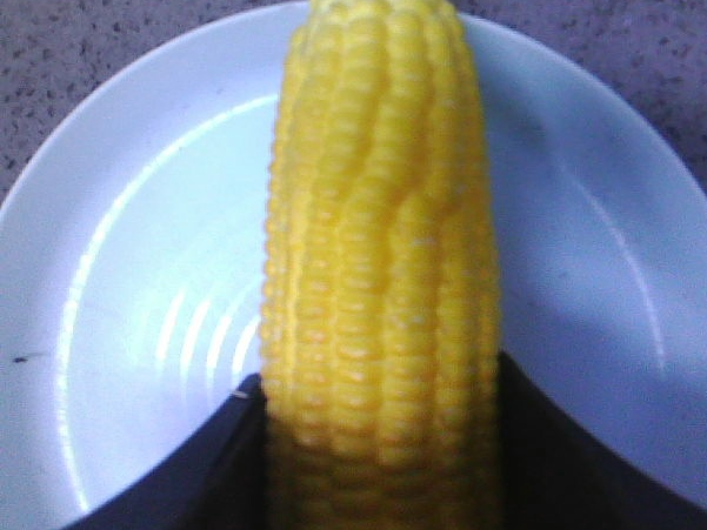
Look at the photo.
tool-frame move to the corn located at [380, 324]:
Left: 0.2 centimetres; up: 2.6 centimetres; back: 1.2 centimetres
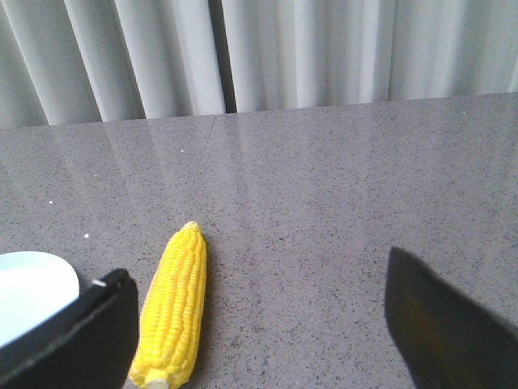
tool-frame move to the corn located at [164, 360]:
Left: 6.8 centimetres; down: 14.3 centimetres; forward: 12.3 centimetres
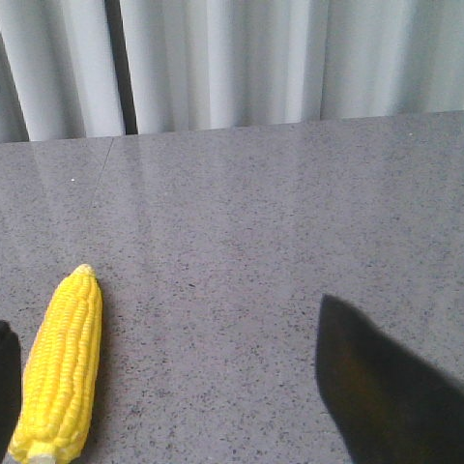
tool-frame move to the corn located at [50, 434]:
Left: 6.9 centimetres; down: 14.3 centimetres; forward: 11.9 centimetres
